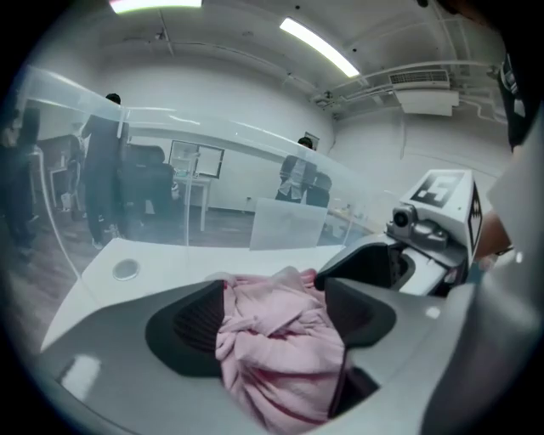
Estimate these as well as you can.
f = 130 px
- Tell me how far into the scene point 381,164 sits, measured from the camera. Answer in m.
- roughly 1.87 m
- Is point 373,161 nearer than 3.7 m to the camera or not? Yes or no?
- yes
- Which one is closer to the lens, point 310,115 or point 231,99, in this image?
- point 231,99
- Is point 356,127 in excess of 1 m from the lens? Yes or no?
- yes
